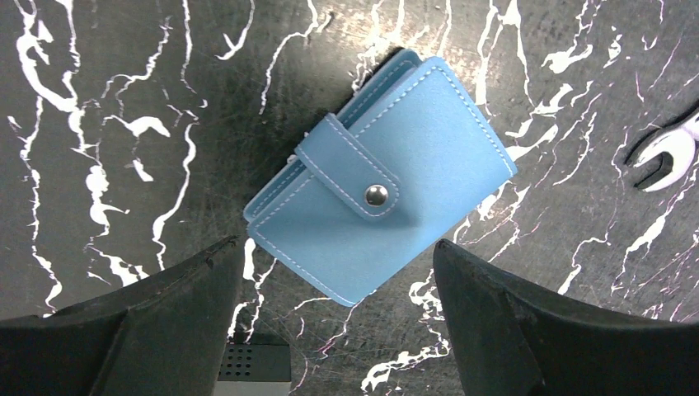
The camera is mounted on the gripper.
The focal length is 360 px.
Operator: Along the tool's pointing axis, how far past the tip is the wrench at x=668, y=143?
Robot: Roughly 58 mm
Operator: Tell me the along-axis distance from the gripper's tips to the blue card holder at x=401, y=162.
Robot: Roughly 23 mm
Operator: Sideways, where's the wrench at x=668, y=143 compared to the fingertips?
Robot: 172 mm right
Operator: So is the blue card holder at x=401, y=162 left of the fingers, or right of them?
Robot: Right
